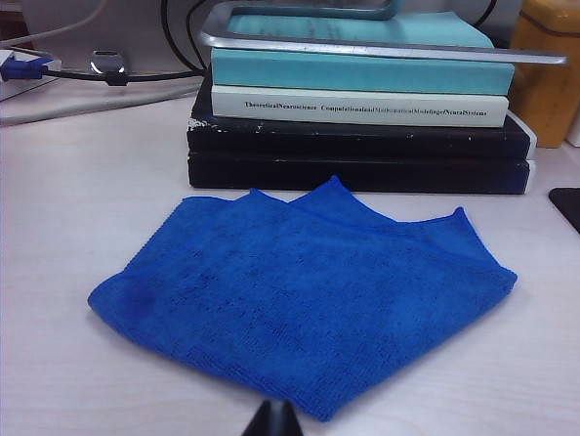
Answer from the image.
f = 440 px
### Along the gripper's axis, how far is the rag ahead of the jaws?
14.6cm

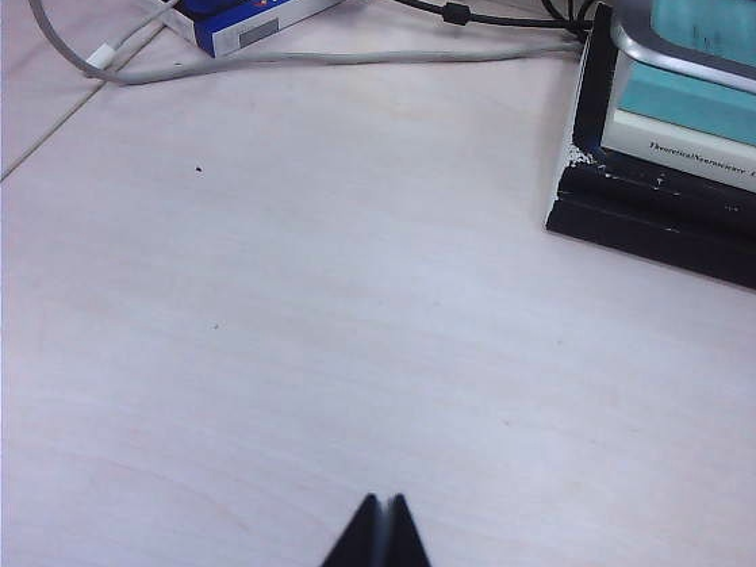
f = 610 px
### Along the gripper's axis, how far is the stacked books located at [737, 159] ahead of the jaws?
29.2cm

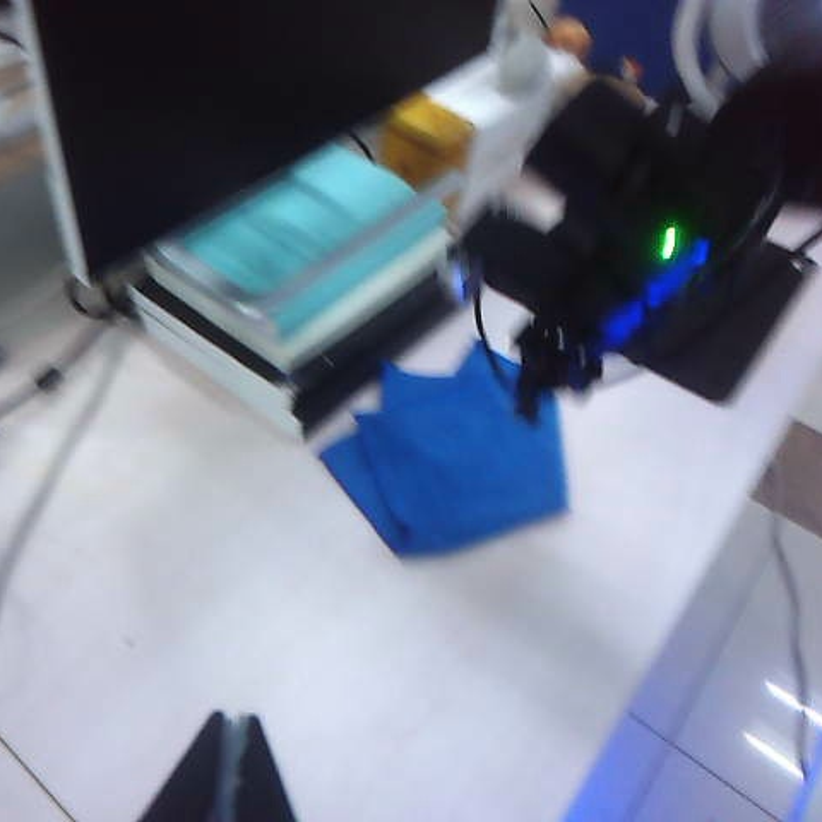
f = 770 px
### Along the gripper's axis, how far is the green light located at [670, 242] ahead of the jaws?
32.2cm

